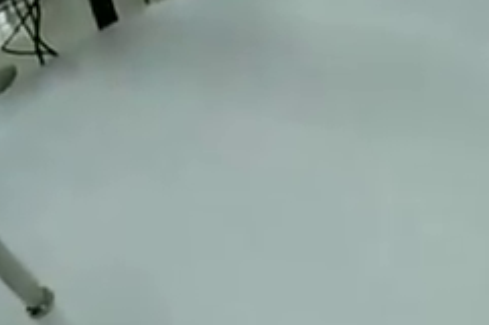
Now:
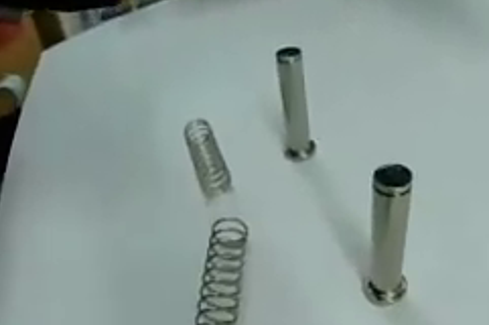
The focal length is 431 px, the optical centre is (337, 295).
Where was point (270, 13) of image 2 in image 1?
[31, 125]
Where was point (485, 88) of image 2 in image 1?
[230, 138]
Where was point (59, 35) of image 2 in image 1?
out of view
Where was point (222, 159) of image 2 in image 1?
out of view
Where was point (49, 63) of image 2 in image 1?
out of view
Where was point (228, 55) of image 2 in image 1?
out of view
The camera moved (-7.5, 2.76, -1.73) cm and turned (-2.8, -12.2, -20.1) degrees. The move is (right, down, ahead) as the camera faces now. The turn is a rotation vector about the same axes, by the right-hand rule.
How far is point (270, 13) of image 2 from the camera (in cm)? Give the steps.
In image 1: (31, 125)
Lens distortion: too large to triangulate
Depth ≈ 34.5 cm
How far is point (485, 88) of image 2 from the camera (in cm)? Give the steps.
In image 1: (230, 138)
Lens distortion: too large to triangulate
Depth ≈ 25.0 cm
